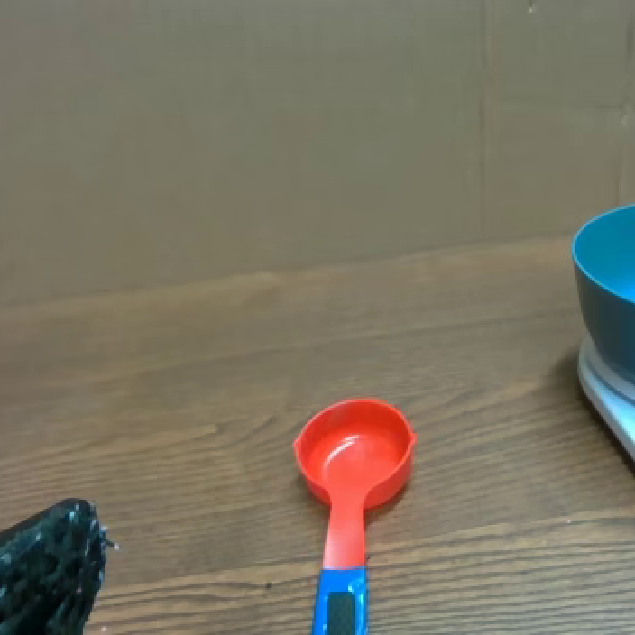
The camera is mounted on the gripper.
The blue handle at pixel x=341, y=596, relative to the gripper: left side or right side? With the gripper as reference, the blue handle at pixel x=341, y=596 sits to the left.
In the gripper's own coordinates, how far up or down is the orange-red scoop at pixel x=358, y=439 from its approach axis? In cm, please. The TCP, moving up or down in the gripper's own frame to center on the orange-red scoop at pixel x=358, y=439, needs to go 14.0 centimetres down.
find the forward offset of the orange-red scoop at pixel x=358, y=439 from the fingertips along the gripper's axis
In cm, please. The axial distance from the jaws to the orange-red scoop at pixel x=358, y=439 is 21.0 centimetres.
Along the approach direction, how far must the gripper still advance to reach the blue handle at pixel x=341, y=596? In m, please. Along the gripper's pointing direction, the blue handle at pixel x=341, y=596 lies ahead of the fingertips by 0.107 metres.
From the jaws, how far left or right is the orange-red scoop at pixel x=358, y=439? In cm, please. Centering the tool tip on the orange-red scoop at pixel x=358, y=439 calls for a sideways translation of 1.8 centimetres to the left.
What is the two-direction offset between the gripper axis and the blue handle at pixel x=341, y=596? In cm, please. To line the gripper up with the blue handle at pixel x=341, y=596 in its own frame, it should move 2.1 centimetres to the left and 14.7 centimetres down.
